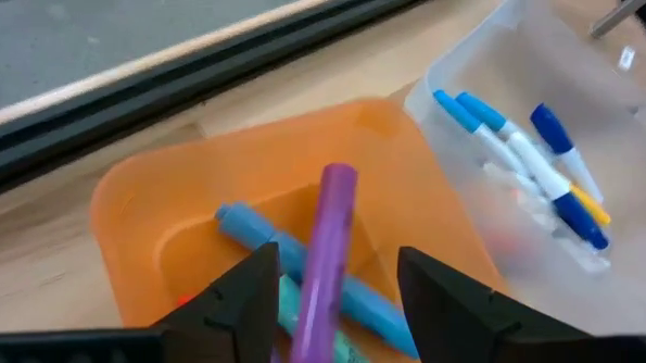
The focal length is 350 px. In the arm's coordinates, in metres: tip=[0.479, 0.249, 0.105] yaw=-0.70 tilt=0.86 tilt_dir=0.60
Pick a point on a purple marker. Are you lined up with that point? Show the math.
Purple marker: pixel (323, 266)
Where the gripper would land if it went straight down: (302, 291)
Offset right in the picture ≈ 0.007 m
Offset up in the picture ≈ 0.010 m
Picture right, in the arm's axes = (cos(yaw), sin(yaw)) = (cos(-0.70), sin(-0.70)) = (0.765, -0.644)
Picture up, in the arm's axes = (-sin(yaw), cos(yaw)) = (0.644, 0.765)
Move = offset right × picture right + offset up × picture up = 0.007 × (0.765, -0.644) + 0.010 × (0.644, 0.765) = (0.012, 0.003) m
Goal = tip + move = (0.479, 0.249) + (0.012, 0.003) = (0.491, 0.252) m
Distance to move = √(0.012² + 0.003²) = 0.012 m
Lined up (within 0.02 m)? 0.012 < 0.02, so yes
